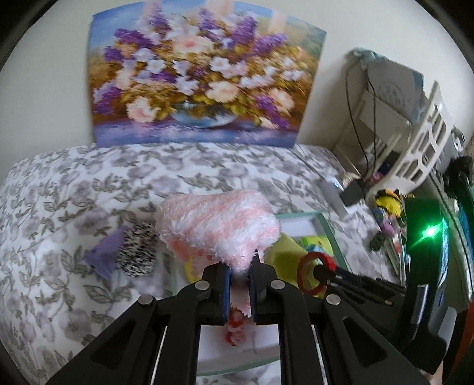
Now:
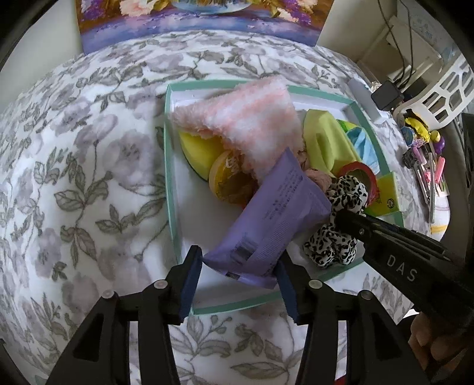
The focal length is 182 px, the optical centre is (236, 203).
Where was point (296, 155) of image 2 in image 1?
hidden
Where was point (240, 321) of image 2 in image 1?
[223, 382]
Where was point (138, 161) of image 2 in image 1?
[152, 278]
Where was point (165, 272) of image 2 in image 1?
hidden
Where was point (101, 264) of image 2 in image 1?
hidden
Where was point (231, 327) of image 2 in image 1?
out of view
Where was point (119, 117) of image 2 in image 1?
hidden
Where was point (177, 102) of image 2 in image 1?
hidden
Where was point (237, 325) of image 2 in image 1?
out of view
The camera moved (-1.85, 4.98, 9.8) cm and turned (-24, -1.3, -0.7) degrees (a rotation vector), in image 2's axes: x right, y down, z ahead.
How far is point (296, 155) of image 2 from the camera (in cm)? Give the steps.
Same point in image 1: hidden, so can't triangulate
Depth ≈ 15.2 cm
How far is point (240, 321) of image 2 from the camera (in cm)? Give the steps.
Same point in image 1: (223, 382)
Lens distortion: too large to triangulate
Depth ≈ 14.7 cm
